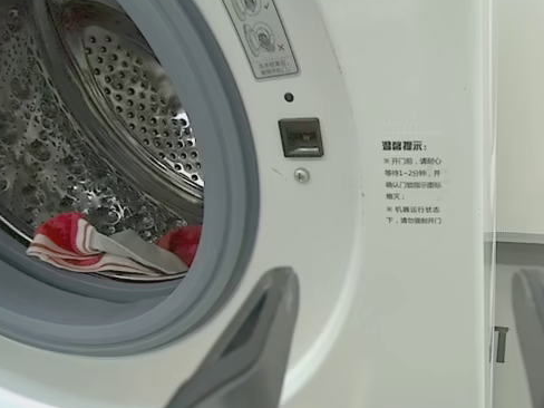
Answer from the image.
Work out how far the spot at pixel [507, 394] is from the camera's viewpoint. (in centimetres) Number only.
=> 64.4
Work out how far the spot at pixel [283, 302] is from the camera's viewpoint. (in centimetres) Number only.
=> 9.4
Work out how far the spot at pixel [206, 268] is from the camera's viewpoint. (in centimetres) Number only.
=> 33.9
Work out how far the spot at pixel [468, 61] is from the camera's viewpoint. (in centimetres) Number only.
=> 22.1
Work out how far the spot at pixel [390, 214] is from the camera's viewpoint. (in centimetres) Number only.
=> 26.5
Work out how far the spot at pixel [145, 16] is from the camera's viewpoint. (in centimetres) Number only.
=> 27.3
